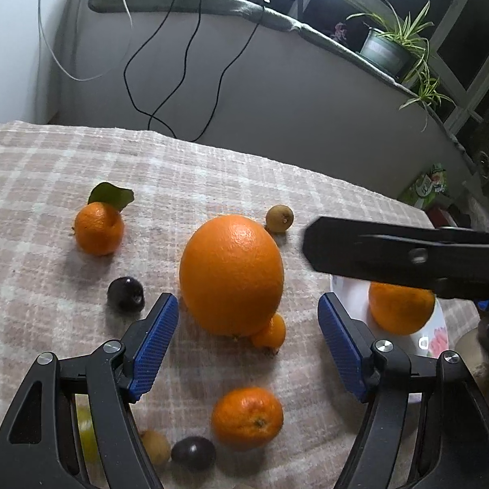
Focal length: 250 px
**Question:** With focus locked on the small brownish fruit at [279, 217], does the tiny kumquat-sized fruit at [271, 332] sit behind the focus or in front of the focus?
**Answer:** In front of the focus

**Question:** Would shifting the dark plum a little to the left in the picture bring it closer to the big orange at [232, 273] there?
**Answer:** No

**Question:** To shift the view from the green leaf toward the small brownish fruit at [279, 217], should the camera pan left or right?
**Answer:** Right

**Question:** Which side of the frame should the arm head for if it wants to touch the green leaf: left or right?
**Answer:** Left

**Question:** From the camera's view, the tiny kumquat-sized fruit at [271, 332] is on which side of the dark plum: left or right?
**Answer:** Right

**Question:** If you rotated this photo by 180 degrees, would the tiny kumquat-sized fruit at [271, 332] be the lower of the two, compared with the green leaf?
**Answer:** No

